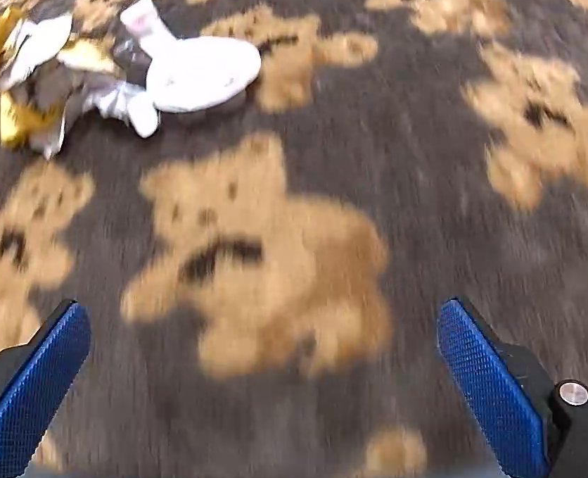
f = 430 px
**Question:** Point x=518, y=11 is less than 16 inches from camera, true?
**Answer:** Yes.

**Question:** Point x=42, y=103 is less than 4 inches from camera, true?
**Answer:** No.

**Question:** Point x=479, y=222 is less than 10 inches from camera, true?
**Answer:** Yes.

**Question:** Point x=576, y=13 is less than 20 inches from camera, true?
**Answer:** Yes.

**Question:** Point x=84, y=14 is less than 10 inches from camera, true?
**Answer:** No.

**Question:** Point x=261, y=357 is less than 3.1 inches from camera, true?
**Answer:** No.

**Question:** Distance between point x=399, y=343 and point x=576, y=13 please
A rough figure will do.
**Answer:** That's roughly 12 inches.

